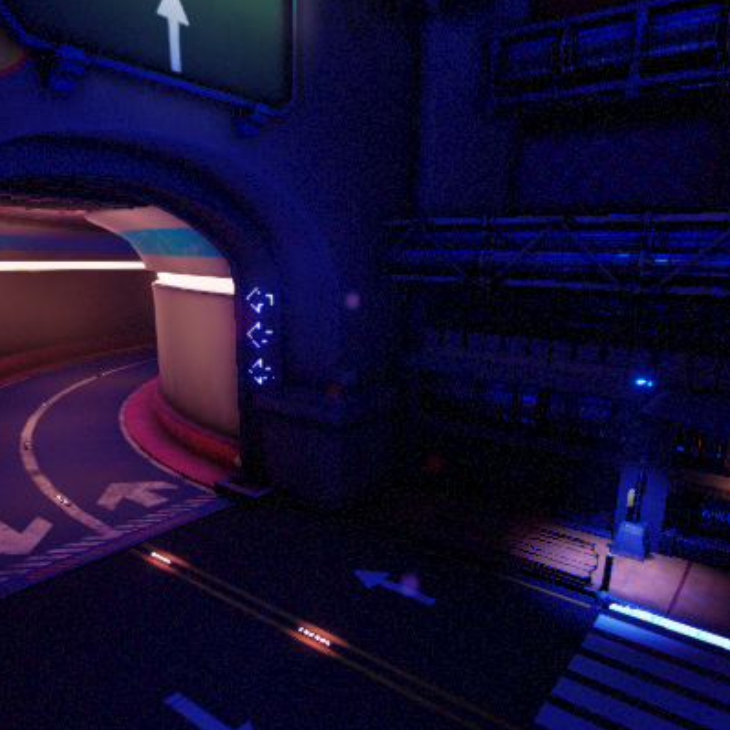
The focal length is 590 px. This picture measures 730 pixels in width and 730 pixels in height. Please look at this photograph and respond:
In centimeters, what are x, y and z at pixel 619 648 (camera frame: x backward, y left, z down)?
(-1413, -651, 727)

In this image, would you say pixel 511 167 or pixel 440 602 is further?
pixel 511 167

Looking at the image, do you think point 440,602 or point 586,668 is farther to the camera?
point 440,602

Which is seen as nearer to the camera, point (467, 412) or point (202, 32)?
point (202, 32)

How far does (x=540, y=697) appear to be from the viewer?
12.4 meters

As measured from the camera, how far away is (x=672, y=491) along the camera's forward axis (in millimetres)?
18288

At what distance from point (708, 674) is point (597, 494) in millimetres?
7719

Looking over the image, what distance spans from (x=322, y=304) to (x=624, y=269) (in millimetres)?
9937

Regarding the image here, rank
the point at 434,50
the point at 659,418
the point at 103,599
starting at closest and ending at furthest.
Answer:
1. the point at 659,418
2. the point at 103,599
3. the point at 434,50

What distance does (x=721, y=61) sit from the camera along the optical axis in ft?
65.1

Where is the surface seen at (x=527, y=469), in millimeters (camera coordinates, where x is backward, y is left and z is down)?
(-21941, -6258, 4067)

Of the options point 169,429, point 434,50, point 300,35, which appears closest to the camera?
point 300,35

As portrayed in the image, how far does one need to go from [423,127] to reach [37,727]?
72.3ft

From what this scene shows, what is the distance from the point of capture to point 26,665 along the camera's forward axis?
13300mm

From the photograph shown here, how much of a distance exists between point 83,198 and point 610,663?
66.0 feet

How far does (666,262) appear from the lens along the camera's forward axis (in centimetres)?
1661

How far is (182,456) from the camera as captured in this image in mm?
27728

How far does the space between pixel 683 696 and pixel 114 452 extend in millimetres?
25373

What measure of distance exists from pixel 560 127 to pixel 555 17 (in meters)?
3.82

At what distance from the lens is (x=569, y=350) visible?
19.9 meters

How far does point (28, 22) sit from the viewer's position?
38.5 ft

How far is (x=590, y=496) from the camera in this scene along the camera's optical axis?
67.0 feet

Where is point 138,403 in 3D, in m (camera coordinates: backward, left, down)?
(-37.66, 14.43, 2.64)
